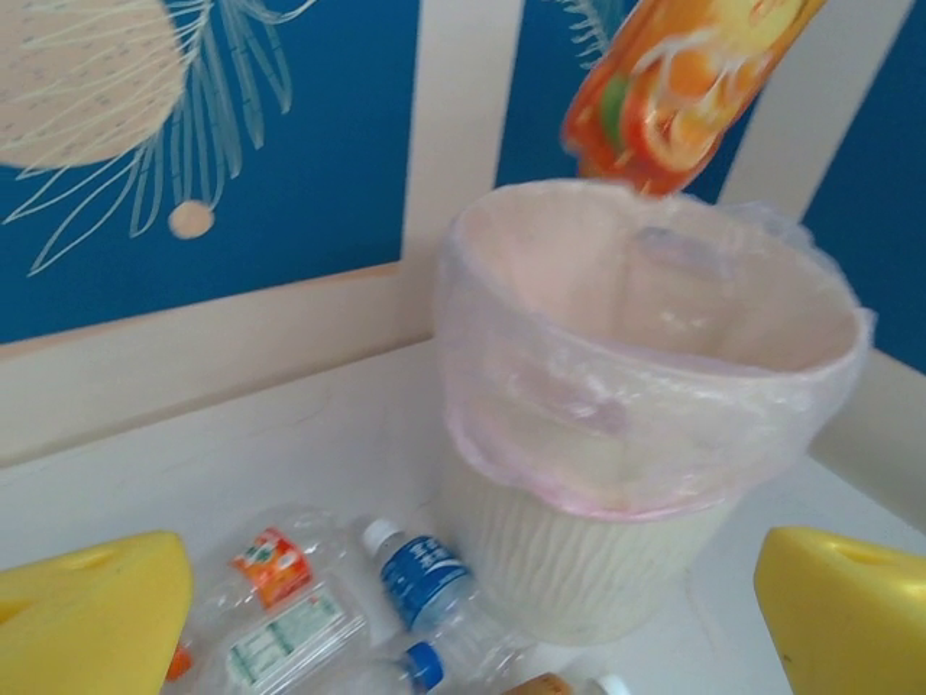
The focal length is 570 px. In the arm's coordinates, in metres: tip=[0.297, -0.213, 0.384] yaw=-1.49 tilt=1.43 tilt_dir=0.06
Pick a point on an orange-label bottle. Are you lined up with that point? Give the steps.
Orange-label bottle: at (686, 64)
Going straight down, the gripper lands: below the picture
Offset right in the picture ≈ 0.068 m
Offset up in the picture ≈ 0.161 m
Picture right, in the arm's axes = (cos(yaw), sin(yaw)) = (cos(-1.49), sin(-1.49)) = (0.081, -0.997)
Picture up, in the arm's axes = (-sin(yaw), cos(yaw)) = (0.997, 0.081)
Move = offset right * picture right + offset up * picture up = 0.068 * (0.081, -0.997) + 0.161 * (0.997, 0.081) = (0.166, -0.055) m
Target = tip + move = (0.297, -0.213) + (0.166, -0.055) = (0.463, -0.268) m
Length of the move = sqrt(0.166^2 + (-0.055)^2) = 0.175 m
Lined up (within 0.02 m)? 0.175 >= 0.02, so no
